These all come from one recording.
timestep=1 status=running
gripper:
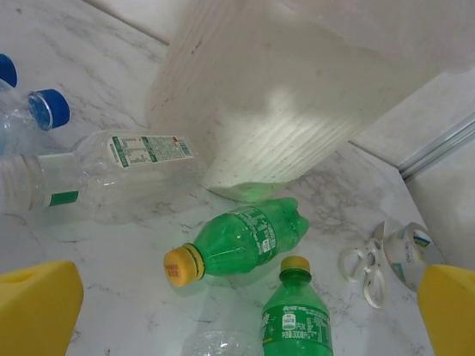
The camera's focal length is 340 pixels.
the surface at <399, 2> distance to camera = 18.3 cm
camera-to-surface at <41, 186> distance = 23.3 cm
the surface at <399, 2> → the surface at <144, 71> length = 34.3 cm
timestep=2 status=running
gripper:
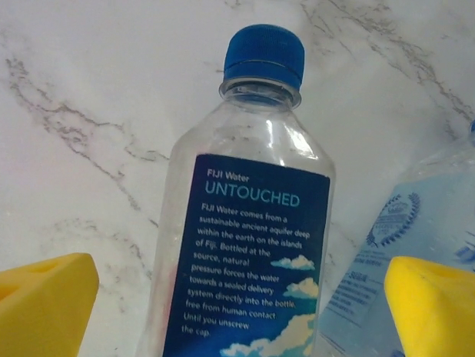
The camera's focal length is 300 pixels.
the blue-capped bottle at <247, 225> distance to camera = 8.5 cm
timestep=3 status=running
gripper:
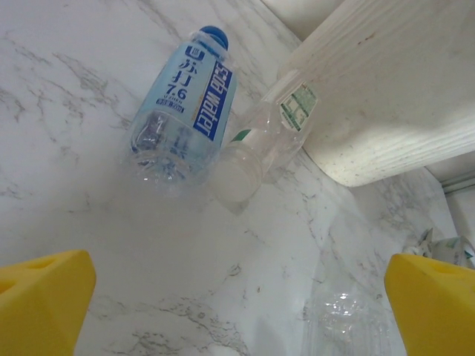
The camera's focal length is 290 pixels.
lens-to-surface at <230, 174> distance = 21.5 cm
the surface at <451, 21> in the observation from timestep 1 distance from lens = 20.5 cm
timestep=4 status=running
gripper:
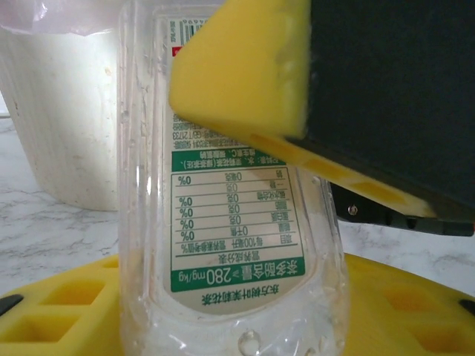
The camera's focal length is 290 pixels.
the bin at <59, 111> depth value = 26.8 cm
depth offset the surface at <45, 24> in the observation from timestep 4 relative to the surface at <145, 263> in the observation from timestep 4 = 14.2 cm
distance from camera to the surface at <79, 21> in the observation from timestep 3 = 22.3 cm
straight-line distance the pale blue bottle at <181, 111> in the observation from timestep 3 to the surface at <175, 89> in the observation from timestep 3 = 1.8 cm
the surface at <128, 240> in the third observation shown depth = 18.3 cm
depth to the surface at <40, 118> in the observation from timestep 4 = 27.8 cm
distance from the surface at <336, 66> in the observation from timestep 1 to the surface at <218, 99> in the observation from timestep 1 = 10.9 cm
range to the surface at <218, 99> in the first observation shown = 30.7 cm
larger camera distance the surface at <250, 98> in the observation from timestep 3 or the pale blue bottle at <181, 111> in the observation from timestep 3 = the surface at <250, 98> in the observation from timestep 3
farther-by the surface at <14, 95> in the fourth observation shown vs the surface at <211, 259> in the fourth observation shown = 20.2 cm
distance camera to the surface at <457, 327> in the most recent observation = 5.7 cm
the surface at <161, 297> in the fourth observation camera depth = 6.6 cm
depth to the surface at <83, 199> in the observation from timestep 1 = 25.9 cm
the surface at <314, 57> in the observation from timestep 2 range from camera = 15.5 cm
